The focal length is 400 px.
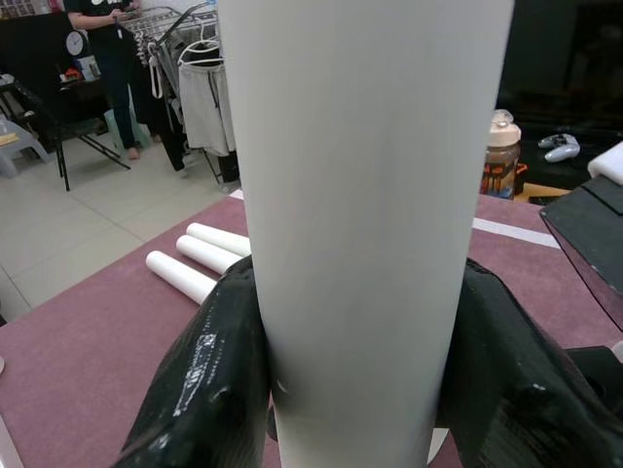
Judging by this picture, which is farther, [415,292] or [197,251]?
[197,251]

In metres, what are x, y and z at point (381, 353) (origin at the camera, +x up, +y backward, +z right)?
(-0.019, -0.061, 0.010)

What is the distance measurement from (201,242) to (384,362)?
0.436 meters

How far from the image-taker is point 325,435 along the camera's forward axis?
72 mm

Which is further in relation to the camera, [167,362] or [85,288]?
[85,288]

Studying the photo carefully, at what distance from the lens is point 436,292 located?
5.9 centimetres

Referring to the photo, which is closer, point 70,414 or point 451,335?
point 451,335

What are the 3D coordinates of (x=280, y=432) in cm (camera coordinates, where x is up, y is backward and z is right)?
(-4.2, -8.3, -0.7)

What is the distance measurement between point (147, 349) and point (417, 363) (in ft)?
1.196

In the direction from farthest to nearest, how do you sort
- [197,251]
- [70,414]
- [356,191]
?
1. [197,251]
2. [70,414]
3. [356,191]

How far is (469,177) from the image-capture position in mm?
56

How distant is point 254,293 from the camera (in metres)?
0.071

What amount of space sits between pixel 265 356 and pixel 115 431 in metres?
0.303

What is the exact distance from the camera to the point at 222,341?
6.0cm

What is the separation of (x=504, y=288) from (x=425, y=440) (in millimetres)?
35

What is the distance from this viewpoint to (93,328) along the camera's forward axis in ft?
1.351

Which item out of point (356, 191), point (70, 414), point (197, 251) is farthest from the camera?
point (197, 251)

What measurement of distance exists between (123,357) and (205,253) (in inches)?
5.38

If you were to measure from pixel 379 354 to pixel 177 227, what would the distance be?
0.541 metres

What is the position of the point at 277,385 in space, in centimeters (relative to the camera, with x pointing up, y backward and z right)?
(-2.9, -7.4, -0.7)

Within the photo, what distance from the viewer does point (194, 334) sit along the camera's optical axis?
61 millimetres

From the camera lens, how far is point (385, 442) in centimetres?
7.2

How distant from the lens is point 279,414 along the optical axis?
79 mm
